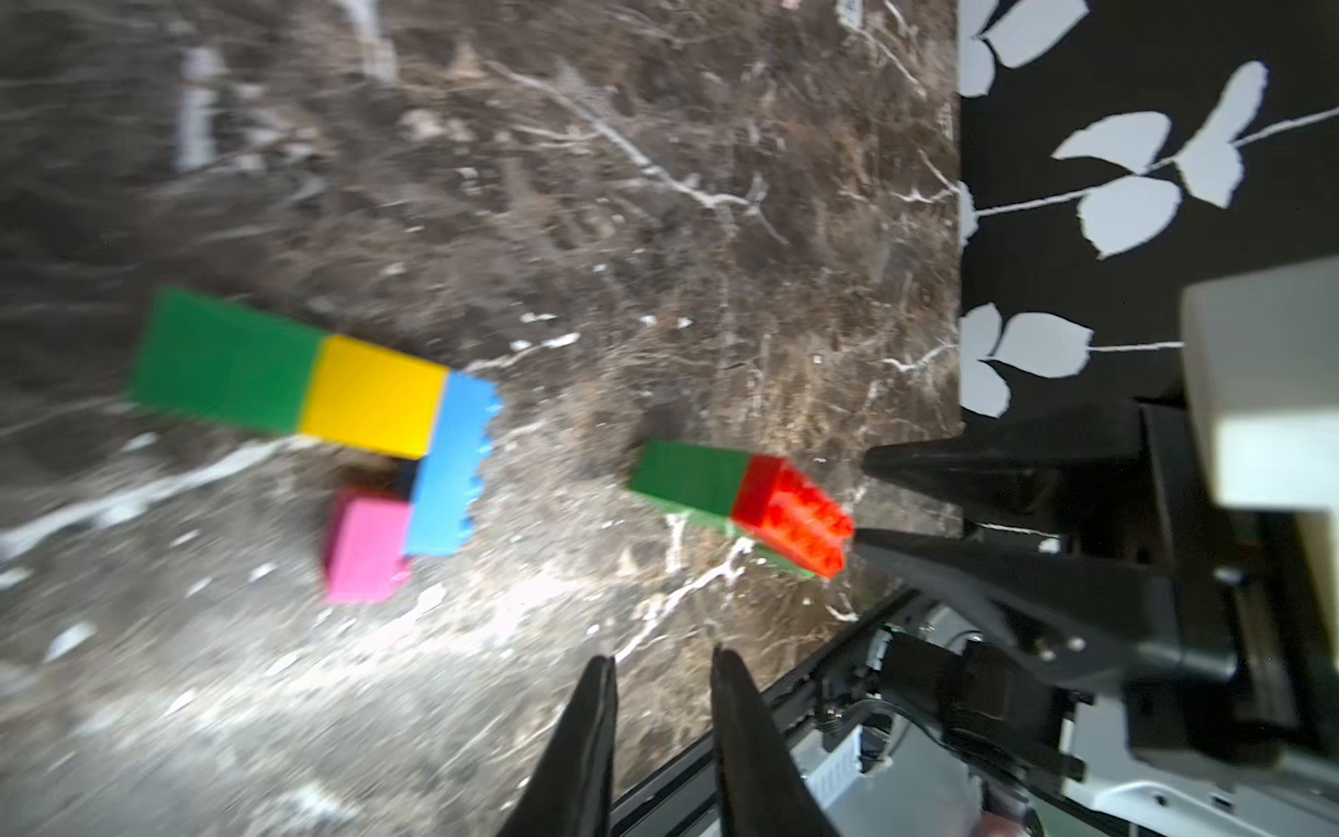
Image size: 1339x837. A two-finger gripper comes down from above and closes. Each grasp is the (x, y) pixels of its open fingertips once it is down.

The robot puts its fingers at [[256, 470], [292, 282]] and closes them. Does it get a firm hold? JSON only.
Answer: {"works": true}

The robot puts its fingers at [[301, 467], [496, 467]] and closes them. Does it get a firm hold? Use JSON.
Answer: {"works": true}

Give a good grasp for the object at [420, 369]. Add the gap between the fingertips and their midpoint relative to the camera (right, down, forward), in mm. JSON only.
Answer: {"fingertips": [[288, 591], [363, 335]], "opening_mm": 90, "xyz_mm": [-121, 18, 173]}

